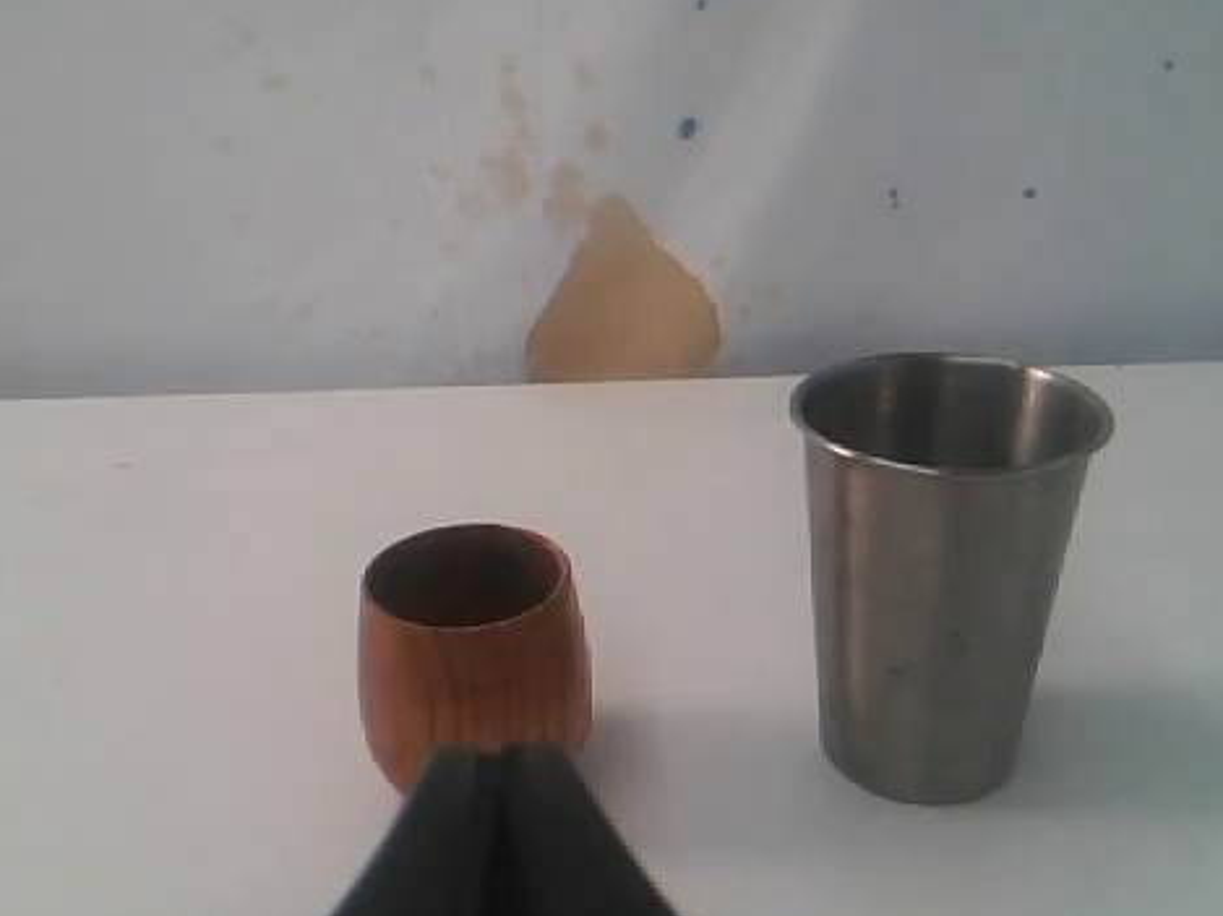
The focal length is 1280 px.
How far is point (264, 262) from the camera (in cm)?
77.9
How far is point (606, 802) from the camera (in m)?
0.415
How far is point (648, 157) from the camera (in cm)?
73.1
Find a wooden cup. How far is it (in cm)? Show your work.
Location: (470, 648)
Opposite edges: (358, 673), (582, 626)
Span in the image = √((582 − 358)² + (673 − 626)²) = 229 px
Real span ≈ 7.3 cm
Distance from the camera = focal length × real span / span in the image = 1280 × 7.3 / 229 = 40.8 cm
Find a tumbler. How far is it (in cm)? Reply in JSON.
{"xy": [947, 572], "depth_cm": 35.7}
